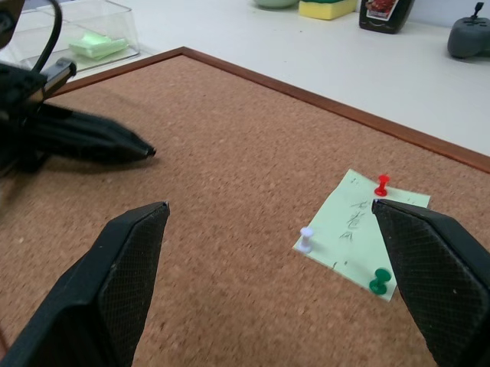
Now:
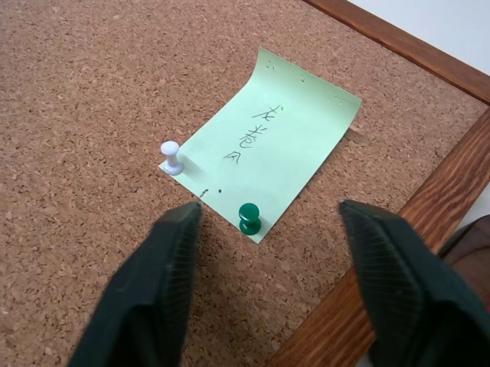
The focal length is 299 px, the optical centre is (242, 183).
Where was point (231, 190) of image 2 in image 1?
[354, 261]
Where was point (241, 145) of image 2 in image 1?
[349, 227]
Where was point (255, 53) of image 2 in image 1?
[333, 160]
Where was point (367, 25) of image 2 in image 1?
[407, 134]
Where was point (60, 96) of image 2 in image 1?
[200, 200]
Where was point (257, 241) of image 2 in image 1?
[388, 300]
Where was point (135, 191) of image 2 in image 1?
[281, 267]
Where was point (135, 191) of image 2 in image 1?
[282, 267]
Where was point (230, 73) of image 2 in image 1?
[320, 176]
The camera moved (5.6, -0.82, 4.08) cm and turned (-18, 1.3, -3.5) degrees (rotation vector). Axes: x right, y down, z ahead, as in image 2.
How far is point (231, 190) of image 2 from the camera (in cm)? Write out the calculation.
Same point in image 1: (354, 261)
Lens distortion: small
With the camera's turn undone = (354, 261) rotated by (18, -1.3, 3.5) degrees = (341, 171)
Disparity in x = 341 − 231 = 110 px
Pixels from centre = 341 − 242 = 99 px
Depth = (focal length × move right − pixels from centre × move ahead) ÷ disparity = (299 × 5.6 − 99 × 4.08) ÷ 110 = (1674.4 − 403.92) ÷ 110 = 1270.48 ÷ 110 = 11.5 cm
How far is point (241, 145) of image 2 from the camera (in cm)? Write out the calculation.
Same point in image 1: (349, 227)
Lens distortion: small
With the camera's turn undone = (349, 227) rotated by (18, -1.3, 3.5) degrees = (341, 139)
Disparity in x = 341 − 241 = 100 px
Pixels from centre = 341 − 242 = 99 px
Depth = (focal length × move right − pixels from centre × move ahead) ÷ disparity = (299 × 5.6 − 99 × 4.08) ÷ 100 = (1674.4 − 403.92) ÷ 100 = 1270.48 ÷ 100 = 12.7 cm
